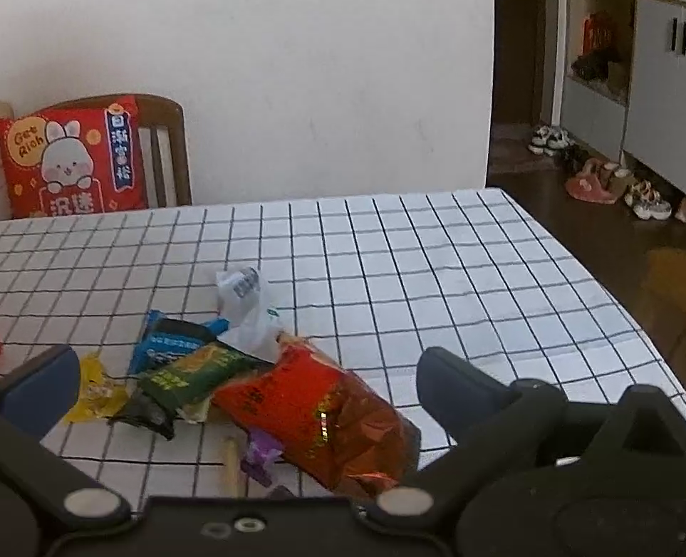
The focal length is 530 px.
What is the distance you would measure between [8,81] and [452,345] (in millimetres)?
1224

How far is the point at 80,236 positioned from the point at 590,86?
8.760 feet

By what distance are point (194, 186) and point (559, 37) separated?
230.3 cm

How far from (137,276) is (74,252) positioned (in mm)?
117

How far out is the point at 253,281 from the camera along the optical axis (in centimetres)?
49.9

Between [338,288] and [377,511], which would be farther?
[338,288]

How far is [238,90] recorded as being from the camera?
3.921 feet

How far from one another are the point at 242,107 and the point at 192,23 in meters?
0.240

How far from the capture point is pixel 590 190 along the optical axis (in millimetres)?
2235

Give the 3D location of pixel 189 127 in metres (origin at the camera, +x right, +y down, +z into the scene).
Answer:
(-0.372, -0.370, 1.223)

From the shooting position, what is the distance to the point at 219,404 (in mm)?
363

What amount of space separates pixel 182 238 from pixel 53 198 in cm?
65.0

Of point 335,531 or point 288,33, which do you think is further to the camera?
point 288,33

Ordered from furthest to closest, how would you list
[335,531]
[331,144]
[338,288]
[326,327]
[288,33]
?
[331,144]
[288,33]
[338,288]
[326,327]
[335,531]

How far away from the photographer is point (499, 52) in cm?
271.1

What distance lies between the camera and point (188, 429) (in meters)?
0.391

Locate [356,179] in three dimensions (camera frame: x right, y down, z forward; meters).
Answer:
(0.038, -0.256, 1.373)

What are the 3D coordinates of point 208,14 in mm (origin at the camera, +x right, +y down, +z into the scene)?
(-295, -604, 1082)

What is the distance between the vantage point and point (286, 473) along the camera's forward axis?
0.361 m

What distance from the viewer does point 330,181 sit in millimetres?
1367

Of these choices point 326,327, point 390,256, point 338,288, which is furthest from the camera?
point 390,256

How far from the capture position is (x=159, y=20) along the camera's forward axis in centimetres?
106.7
